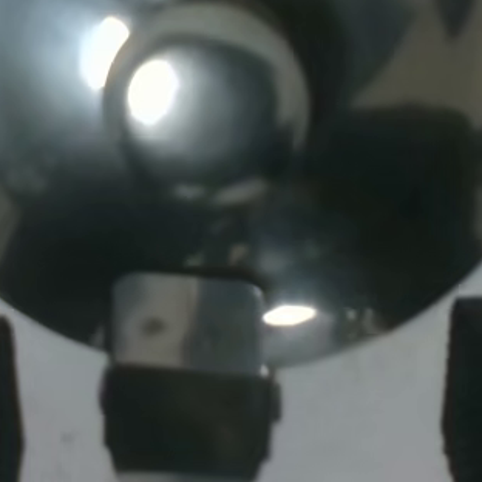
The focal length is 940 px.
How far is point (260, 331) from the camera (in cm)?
10.1
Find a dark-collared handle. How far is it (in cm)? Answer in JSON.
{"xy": [189, 374], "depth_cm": 10.0}
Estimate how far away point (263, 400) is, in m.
0.100
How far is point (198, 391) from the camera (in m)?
0.100
